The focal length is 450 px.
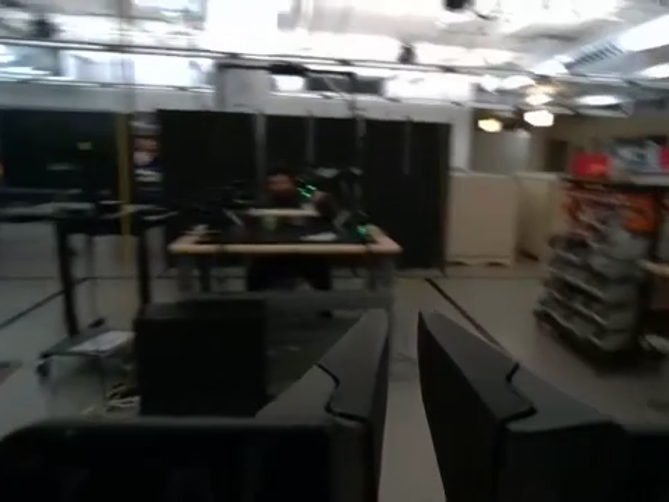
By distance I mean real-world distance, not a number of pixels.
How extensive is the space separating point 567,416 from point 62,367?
340.2 centimetres

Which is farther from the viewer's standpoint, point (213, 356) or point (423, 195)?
point (423, 195)

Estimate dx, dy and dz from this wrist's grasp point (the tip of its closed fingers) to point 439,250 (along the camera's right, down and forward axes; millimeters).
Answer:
(1119, -27, 4682)

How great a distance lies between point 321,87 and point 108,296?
10.391ft

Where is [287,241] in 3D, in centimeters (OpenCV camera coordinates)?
(-24.7, -4.8, 247.3)

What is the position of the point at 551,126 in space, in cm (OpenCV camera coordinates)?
(266.1, -153.1, 533.8)

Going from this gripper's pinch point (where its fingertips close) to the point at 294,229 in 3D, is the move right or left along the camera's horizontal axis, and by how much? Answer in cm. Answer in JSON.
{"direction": "left", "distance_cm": 25.1}

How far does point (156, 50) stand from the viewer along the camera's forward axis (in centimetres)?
487.6

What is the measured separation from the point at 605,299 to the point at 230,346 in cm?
289.9

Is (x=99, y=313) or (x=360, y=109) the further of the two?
(x=360, y=109)

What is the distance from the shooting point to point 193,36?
4910 mm

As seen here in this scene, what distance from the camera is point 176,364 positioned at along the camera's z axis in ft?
7.027

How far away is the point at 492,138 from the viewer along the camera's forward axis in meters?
5.394

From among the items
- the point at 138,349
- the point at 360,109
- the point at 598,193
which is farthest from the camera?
the point at 360,109

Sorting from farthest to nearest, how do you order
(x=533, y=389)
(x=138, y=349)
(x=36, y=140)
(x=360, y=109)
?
(x=360, y=109)
(x=36, y=140)
(x=138, y=349)
(x=533, y=389)

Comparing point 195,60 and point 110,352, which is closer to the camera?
point 110,352

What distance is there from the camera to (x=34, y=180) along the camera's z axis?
15.426 ft

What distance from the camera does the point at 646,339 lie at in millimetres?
3440

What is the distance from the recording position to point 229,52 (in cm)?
498.8

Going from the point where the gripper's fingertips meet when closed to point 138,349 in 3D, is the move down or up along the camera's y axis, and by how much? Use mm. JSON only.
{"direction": "down", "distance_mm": 427}

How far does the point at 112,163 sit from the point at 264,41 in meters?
2.042

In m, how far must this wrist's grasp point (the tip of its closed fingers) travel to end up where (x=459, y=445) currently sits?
0.035

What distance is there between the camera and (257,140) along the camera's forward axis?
3.837m

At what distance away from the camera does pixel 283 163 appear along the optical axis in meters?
3.961

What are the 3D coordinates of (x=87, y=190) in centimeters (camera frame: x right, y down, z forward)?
(-249.0, -61.1, 474.8)

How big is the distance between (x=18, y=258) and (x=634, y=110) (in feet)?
23.518

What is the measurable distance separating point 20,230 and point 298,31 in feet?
14.395
